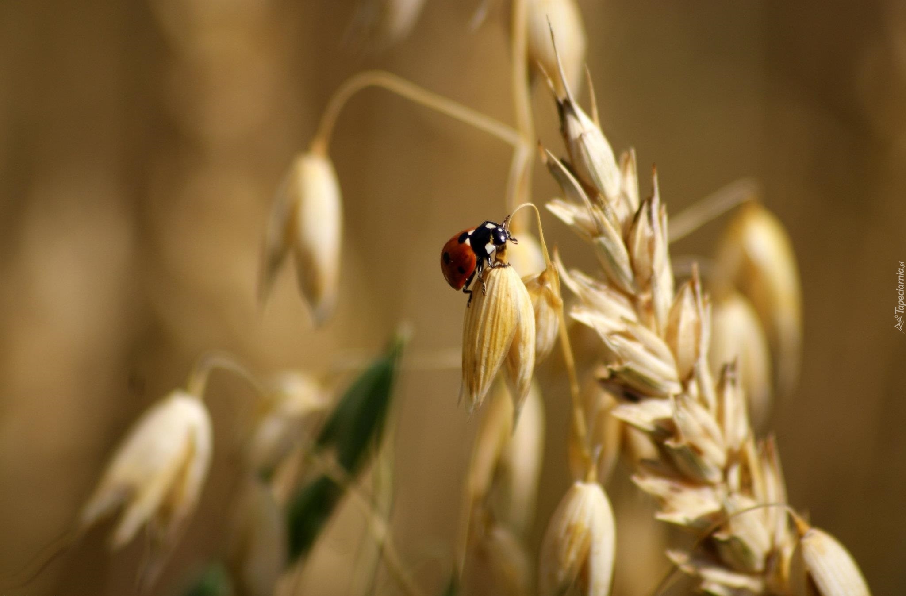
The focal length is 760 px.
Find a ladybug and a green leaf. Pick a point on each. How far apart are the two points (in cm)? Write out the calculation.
Ladybug: at (473, 254), depth ≈ 6.2 cm
Green leaf: at (348, 447), depth ≈ 7.6 cm
Difference in the image plane ≈ 2.2 cm
Depth difference = 7.6 - 6.2 = 1.4 cm
Total distance = √(difference in the image plane² + depth difference²) = √(2.2² + 1.4²) = 2.6 cm
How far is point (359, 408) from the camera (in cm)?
7.5
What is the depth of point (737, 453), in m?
0.060
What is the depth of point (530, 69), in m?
0.067
